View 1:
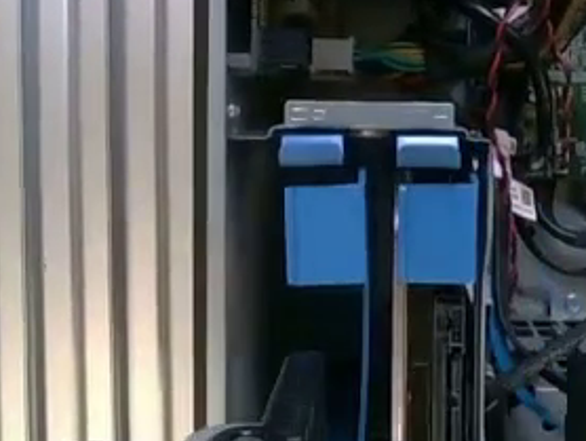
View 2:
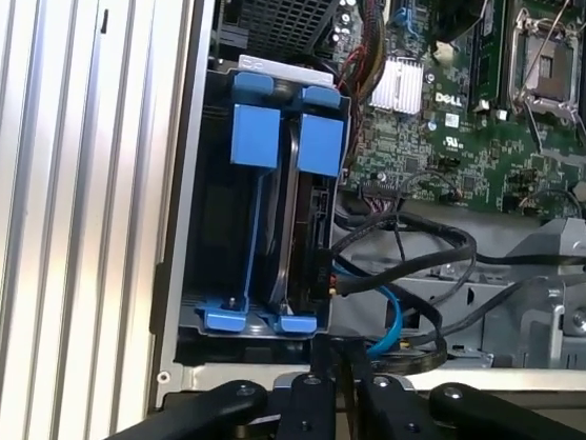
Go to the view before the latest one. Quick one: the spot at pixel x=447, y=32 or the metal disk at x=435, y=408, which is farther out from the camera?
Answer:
It's the spot at pixel x=447, y=32.
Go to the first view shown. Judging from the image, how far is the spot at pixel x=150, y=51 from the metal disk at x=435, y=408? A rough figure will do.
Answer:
About 0.22 m apart.
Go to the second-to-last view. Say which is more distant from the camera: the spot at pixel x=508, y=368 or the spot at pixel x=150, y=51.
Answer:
It would be the spot at pixel x=150, y=51.
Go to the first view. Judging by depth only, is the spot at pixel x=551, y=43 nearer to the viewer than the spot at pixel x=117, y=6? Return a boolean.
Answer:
true
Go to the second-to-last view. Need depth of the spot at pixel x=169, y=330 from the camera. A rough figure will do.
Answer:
It's about 0.39 m away.
